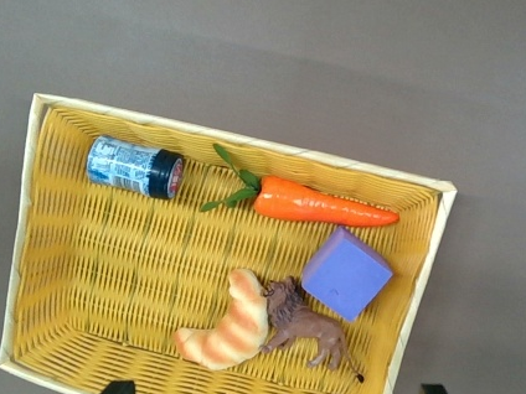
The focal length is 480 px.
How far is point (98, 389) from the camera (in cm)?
48.0
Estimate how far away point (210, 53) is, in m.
0.48
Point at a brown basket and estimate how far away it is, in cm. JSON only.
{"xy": [117, 267], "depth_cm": 51.2}
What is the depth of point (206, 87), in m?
0.48
